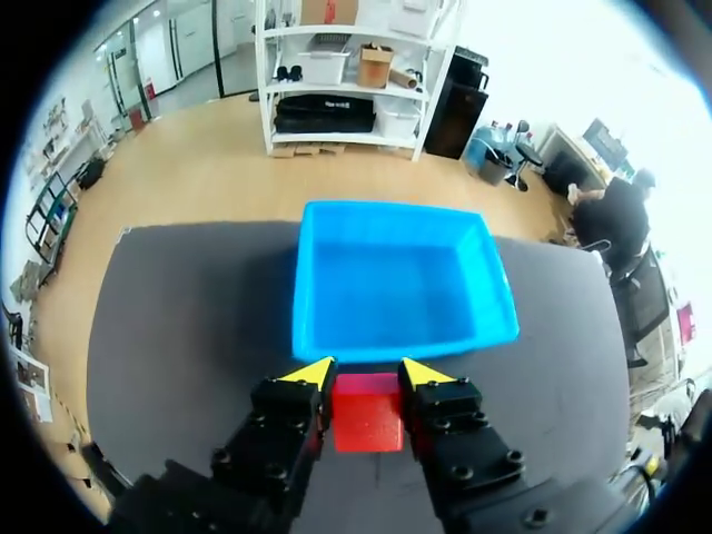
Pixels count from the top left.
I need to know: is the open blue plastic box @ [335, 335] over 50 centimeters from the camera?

No

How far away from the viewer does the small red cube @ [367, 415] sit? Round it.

About 9 centimeters

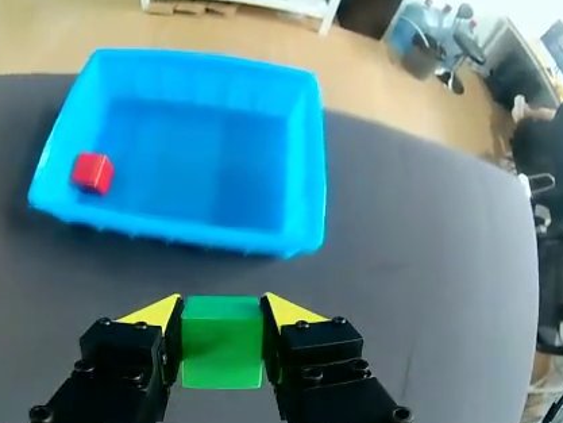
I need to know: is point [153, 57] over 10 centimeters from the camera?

Yes

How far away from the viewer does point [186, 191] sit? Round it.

About 26 centimeters

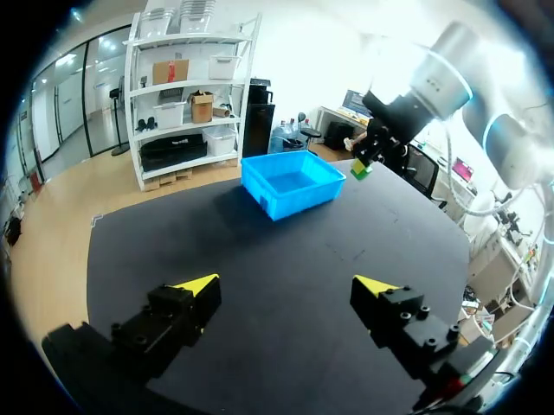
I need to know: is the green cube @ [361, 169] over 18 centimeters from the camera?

Yes

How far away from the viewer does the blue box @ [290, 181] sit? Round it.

About 51 centimeters

